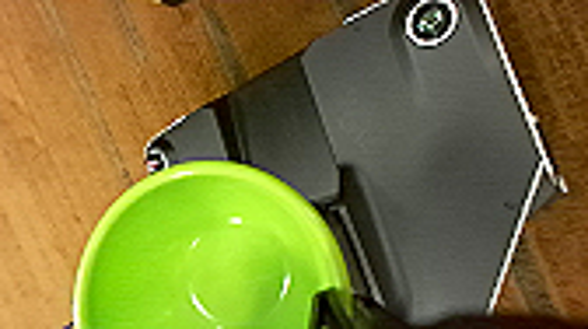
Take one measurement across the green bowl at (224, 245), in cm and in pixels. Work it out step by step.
Real size: about 11.8 cm
Endpoints: (85, 245), (337, 245)
Apparent size = 337 - 85 = 252 px
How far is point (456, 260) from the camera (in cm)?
41.8
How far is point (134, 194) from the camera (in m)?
0.15
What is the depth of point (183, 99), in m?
0.94
